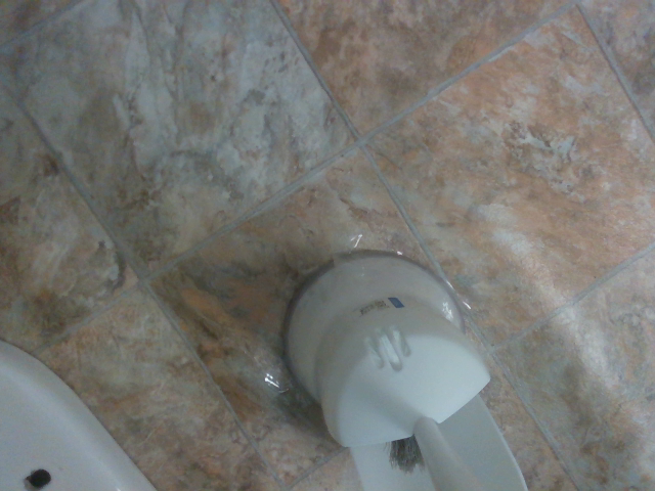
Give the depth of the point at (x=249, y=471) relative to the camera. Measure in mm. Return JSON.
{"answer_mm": 493}
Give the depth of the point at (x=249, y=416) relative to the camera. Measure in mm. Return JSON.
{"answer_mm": 490}
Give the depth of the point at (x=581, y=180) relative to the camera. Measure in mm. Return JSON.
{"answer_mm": 489}
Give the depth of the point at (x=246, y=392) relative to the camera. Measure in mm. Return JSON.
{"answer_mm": 489}
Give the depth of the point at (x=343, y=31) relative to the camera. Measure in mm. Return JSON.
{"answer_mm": 466}
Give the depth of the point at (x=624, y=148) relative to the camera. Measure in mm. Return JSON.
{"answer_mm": 489}
